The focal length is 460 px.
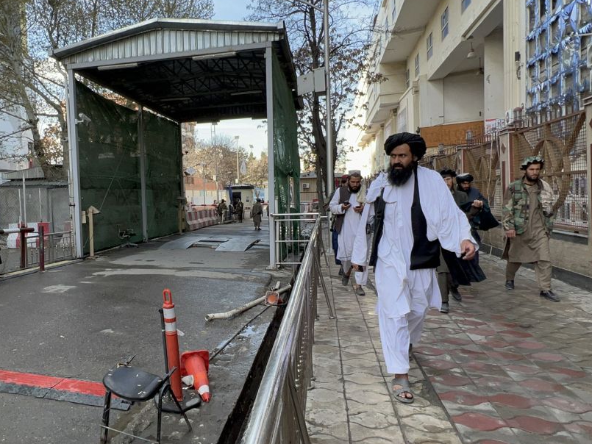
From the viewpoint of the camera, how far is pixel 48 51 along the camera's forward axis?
1756 centimetres

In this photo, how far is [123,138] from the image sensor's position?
1319 centimetres

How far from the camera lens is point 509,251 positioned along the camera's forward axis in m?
6.95

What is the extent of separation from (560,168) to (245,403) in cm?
638

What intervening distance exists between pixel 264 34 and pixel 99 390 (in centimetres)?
839

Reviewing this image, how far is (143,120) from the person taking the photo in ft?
48.1

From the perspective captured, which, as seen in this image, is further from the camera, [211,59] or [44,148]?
[44,148]

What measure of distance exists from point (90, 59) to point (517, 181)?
9.48 metres

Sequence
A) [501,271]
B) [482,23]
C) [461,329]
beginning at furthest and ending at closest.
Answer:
[482,23] → [501,271] → [461,329]

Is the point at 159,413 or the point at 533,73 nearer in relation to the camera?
the point at 159,413

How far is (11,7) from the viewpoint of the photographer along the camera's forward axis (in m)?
16.6

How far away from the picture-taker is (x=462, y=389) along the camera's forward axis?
11.8 feet

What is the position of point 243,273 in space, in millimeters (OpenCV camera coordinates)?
(-1062, 1028, 9096)

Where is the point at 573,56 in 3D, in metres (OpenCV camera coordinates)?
(6.36, -3.84, 11.72)

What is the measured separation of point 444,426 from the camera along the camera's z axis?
3.05 m

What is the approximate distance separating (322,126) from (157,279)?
15.5 metres

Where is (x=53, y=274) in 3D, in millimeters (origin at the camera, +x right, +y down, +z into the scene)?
(-4954, 1078, 8844)

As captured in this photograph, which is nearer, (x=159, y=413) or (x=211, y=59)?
(x=159, y=413)

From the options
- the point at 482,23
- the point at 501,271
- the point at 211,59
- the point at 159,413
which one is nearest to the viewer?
the point at 159,413

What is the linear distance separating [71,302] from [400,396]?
5169 mm

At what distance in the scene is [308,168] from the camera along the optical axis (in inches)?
1154

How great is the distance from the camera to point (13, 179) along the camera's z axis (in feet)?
67.4

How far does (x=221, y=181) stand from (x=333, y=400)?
244 ft
